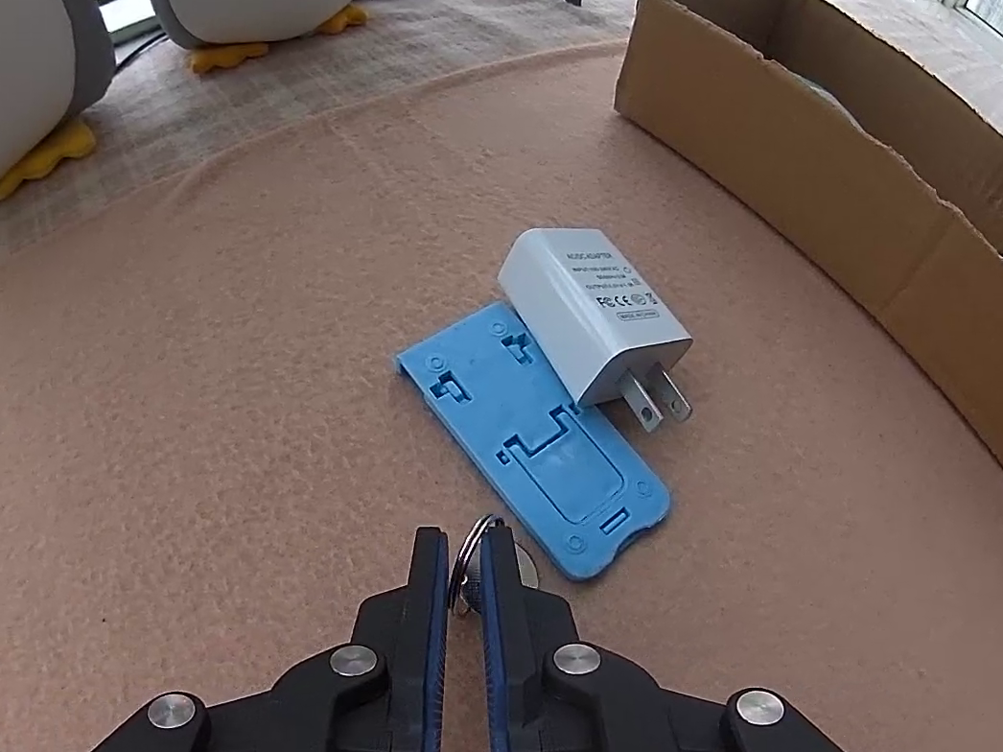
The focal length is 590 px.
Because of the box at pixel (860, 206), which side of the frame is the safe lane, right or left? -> Left
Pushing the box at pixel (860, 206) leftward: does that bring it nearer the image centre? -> Yes
